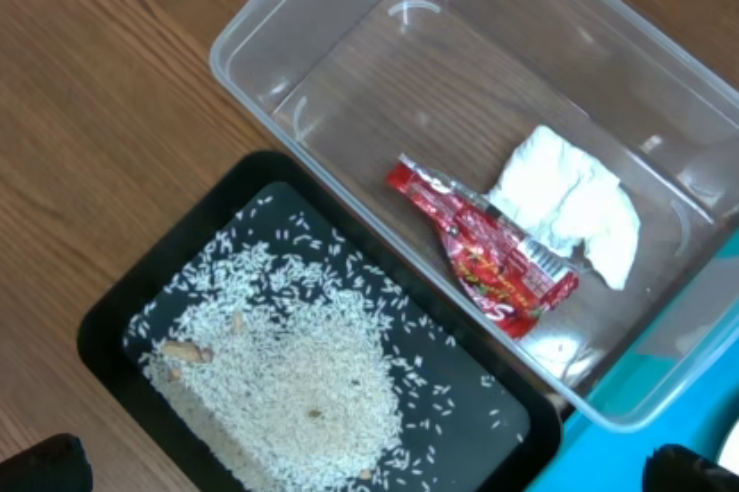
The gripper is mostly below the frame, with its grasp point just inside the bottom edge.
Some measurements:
Which of the black tray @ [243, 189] or the red wrapper is nearest the gripper's fingertips? Answer in JSON.
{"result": "red wrapper"}
What is the forward (approach-axis) distance from the jaw tips to the white napkin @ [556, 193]? Use cm. No need to be exact. Answer in JSON.
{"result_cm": 28}
Need to know: does aligning with the white napkin require a leftward move of the jaws? Answer in JSON.
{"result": false}
